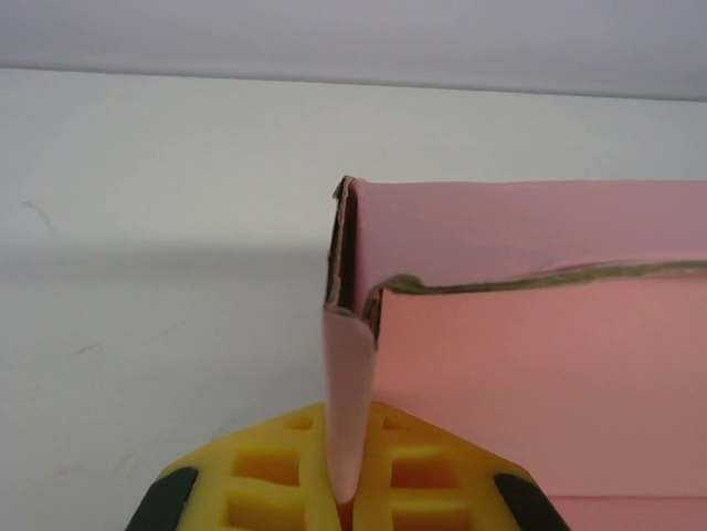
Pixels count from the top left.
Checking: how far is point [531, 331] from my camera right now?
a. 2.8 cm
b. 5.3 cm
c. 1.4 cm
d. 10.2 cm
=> d
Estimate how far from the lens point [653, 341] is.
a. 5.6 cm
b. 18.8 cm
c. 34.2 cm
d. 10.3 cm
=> d
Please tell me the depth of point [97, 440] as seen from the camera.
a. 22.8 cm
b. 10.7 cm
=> a
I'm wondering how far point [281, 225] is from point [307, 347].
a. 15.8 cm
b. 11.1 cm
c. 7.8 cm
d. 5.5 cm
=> b
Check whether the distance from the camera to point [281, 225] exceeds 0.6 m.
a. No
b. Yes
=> a
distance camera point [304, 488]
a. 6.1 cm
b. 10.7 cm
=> a
